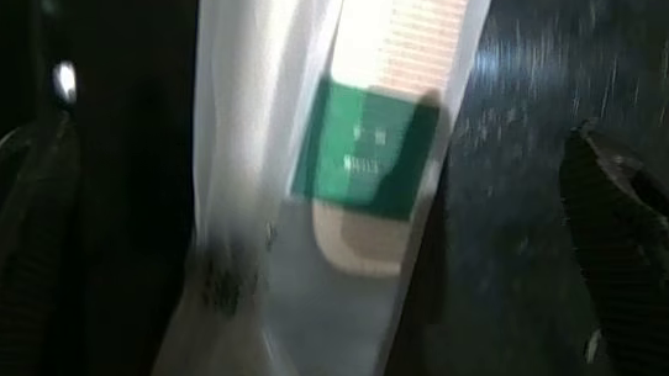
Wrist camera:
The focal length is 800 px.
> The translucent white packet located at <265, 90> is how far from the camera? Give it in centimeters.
17.7 centimeters
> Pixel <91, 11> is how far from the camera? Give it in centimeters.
18.2 centimeters
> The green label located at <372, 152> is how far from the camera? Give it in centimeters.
19.1 centimeters
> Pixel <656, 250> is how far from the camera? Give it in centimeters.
10.3 centimeters
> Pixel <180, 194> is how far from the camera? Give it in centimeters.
19.1 centimeters
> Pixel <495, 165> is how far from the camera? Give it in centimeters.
19.8 centimeters
